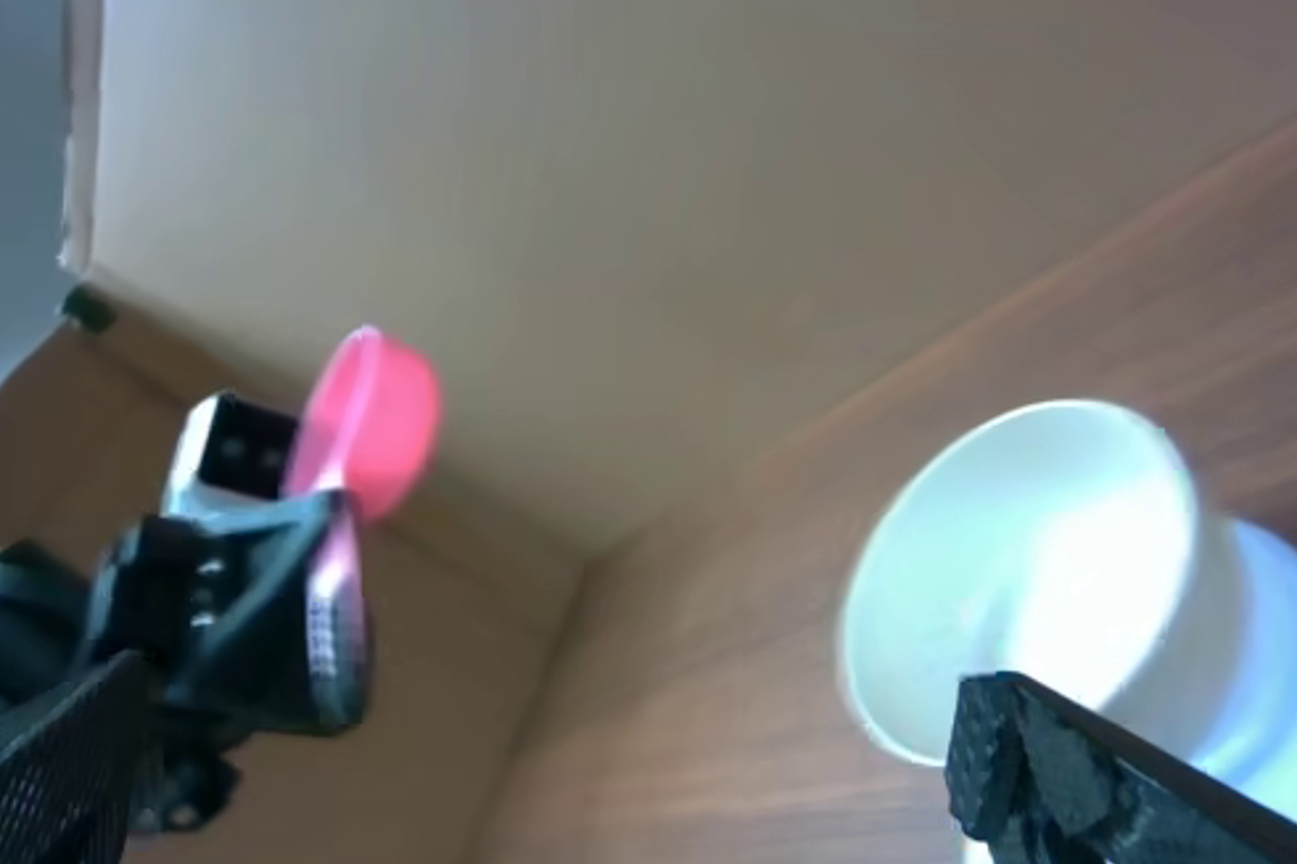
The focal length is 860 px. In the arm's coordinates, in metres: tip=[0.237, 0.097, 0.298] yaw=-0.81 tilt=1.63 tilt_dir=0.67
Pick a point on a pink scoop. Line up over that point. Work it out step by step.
Pink scoop: pixel (371, 413)
Going straight down, the gripper lands: below the image
Error right in the image ~ -0.067 m
Error up in the image ~ 0.198 m
Image right, in the arm's axes = (cos(yaw), sin(yaw)) = (cos(-0.81), sin(-0.81)) = (0.689, -0.724)
Image up, in the arm's axes = (-sin(yaw), cos(yaw)) = (0.724, 0.689)
Move = error right * image right + error up * image up = -0.067 * (0.689, -0.724) + 0.198 * (0.724, 0.689) = (0.097, 0.185) m
Goal = tip + move = (0.237, 0.097) + (0.097, 0.185) = (0.334, 0.282) m
Length of the move = sqrt(0.097**2 + 0.185**2) = 0.209 m
Lined up to begin with (within 0.02 m)? 0.209 >= 0.02, so no
